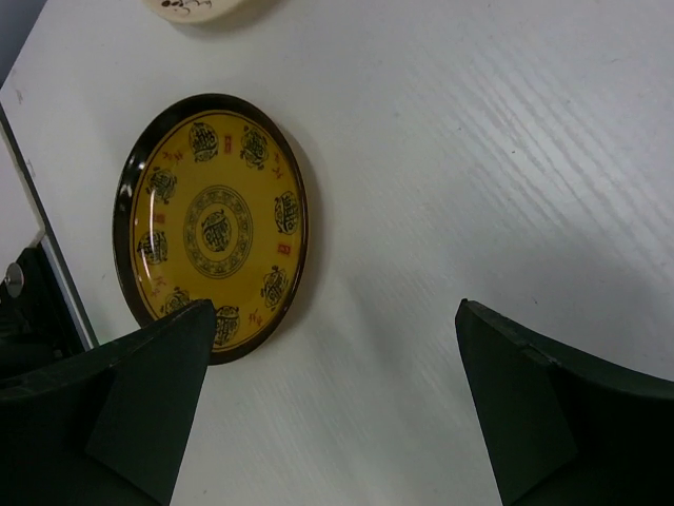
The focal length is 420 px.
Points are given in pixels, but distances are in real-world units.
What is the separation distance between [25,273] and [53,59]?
0.178 m

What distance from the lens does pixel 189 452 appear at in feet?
0.855

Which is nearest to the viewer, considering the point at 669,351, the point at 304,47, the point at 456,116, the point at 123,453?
the point at 123,453

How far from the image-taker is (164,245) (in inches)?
10.34

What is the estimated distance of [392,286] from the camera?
193 mm

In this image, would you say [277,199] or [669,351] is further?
[277,199]

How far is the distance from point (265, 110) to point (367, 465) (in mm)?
191

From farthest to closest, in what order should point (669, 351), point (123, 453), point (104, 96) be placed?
point (104, 96) → point (669, 351) → point (123, 453)

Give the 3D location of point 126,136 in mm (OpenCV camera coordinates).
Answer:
(-144, -80, 288)

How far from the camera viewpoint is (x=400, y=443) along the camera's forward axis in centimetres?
19.1

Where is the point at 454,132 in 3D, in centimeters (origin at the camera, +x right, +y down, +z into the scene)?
(5.2, -5.1, 17.8)

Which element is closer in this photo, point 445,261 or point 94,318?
point 445,261

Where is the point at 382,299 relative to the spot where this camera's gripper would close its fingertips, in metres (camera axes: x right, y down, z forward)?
(0.023, 0.002, 0.046)

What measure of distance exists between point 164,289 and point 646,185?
0.820 ft

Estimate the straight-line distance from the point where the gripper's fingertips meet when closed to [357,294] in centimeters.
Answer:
5.4

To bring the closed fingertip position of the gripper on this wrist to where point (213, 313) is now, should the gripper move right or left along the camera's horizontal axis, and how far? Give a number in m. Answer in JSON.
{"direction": "left", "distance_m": 0.043}

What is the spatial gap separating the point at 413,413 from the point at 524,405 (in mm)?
102

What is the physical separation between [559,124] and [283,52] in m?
0.142

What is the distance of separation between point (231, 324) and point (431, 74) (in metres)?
0.164

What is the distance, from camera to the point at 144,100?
278mm

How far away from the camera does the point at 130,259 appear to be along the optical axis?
0.267 metres

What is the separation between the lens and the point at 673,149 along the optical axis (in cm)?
14.2

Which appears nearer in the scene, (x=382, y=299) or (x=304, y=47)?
(x=382, y=299)

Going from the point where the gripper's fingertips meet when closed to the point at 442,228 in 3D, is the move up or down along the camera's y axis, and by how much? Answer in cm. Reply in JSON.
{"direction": "up", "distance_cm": 3.1}

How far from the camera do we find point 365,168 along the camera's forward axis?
198 millimetres

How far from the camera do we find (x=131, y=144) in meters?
0.286

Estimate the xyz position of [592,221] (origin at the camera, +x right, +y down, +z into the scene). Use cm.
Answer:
(9.7, -1.1, 15.4)
